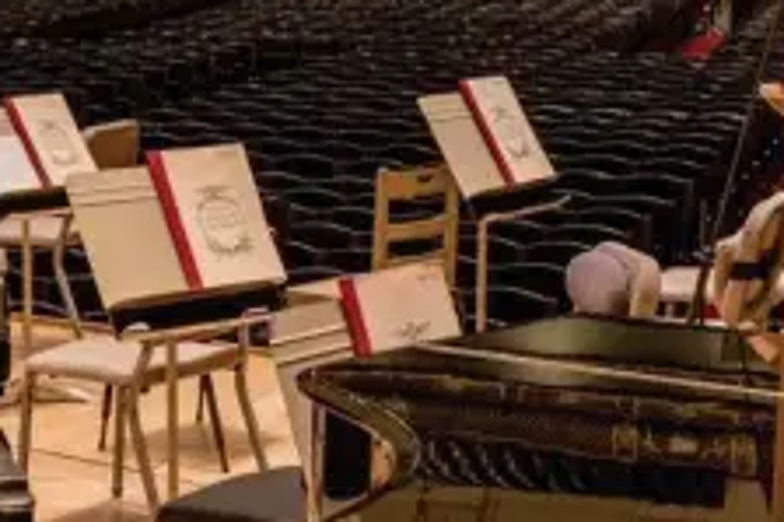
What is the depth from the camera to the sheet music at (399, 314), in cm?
367.8
